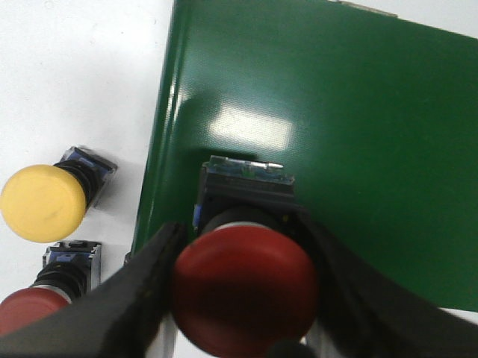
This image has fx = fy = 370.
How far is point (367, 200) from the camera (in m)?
0.200
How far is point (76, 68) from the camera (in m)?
0.239
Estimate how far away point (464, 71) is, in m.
0.197
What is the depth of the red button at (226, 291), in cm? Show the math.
Physical size ~ 3.7 cm
Edge pixels: (172, 291), (317, 291)
Size in pixels = 317 - 172 = 145 px
Distance = focal length * physical size / size in pixels = 370 * 3.7 / 145 = 9.4 cm
